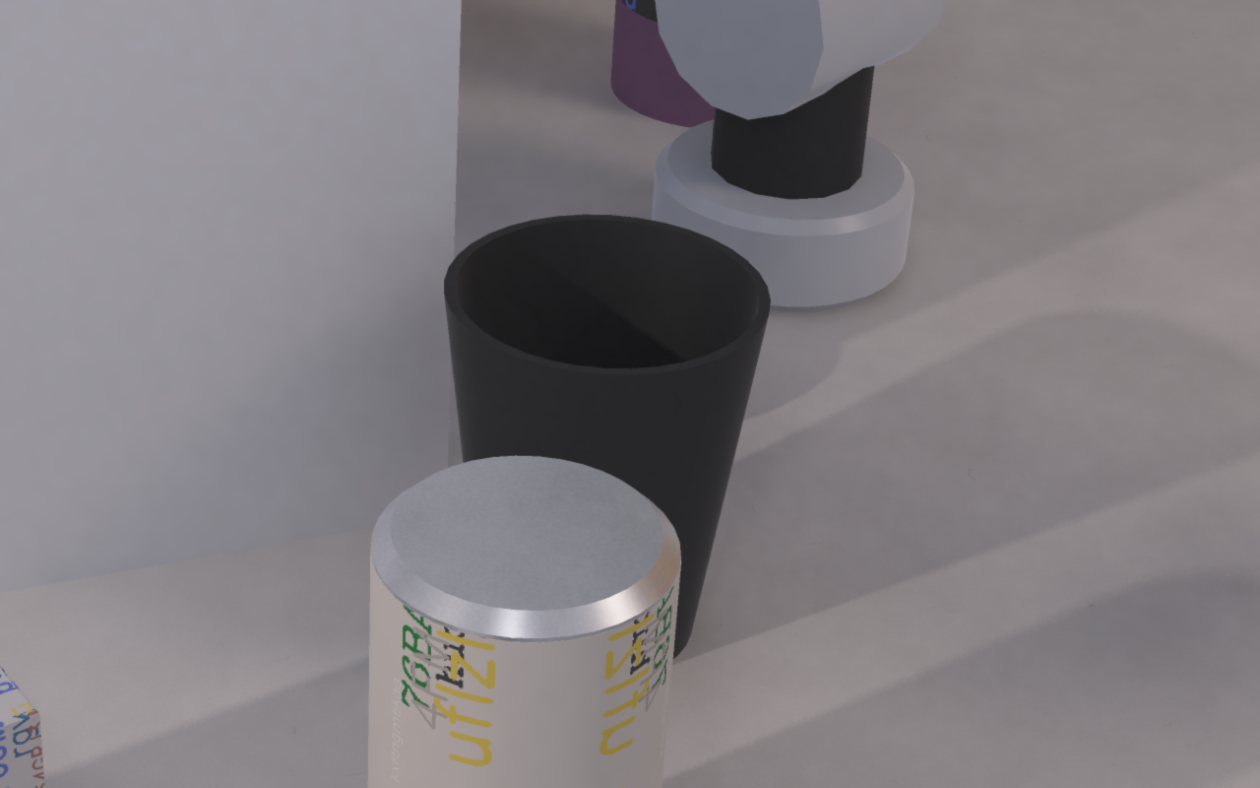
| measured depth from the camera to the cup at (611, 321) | 73.0 centimeters |
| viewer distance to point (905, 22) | 87.3 centimeters |
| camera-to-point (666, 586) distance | 55.0 centimeters |
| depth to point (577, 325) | 73.0 centimeters |
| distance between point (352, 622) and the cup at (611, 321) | 11.0 centimeters |
